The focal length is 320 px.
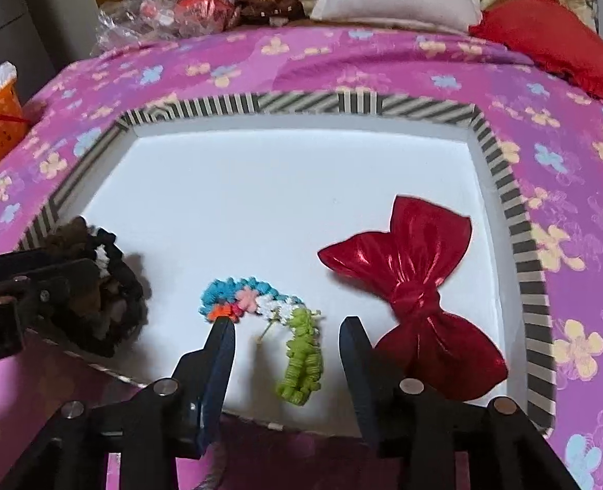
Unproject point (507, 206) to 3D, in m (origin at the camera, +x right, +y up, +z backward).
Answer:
(0.123, 0.023, -0.162)

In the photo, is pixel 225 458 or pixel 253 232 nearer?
pixel 225 458

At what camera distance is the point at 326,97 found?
9.27 inches

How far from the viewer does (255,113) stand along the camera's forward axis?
0.257 meters

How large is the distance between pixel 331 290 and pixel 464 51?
0.394 metres

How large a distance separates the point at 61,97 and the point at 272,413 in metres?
0.716

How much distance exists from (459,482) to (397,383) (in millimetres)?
84

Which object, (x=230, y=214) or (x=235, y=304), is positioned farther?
(x=230, y=214)

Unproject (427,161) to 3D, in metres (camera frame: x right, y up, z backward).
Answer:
(0.096, 0.062, -0.224)

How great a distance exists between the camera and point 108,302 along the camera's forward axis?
0.155 m

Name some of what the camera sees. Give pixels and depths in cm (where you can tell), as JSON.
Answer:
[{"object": "multicoloured beaded bracelet", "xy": [279, 313]}, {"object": "shiny red bow", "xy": [414, 292], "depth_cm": 14.0}, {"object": "red cushion", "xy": [560, 43]}]

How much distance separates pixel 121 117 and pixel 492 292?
13.67 inches

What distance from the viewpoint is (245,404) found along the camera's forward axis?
0.137 meters

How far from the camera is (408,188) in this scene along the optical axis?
209 millimetres

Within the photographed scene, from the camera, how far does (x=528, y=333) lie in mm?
116

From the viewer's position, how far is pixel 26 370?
0.489ft

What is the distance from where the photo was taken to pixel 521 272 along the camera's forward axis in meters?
0.135

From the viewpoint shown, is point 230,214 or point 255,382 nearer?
point 255,382
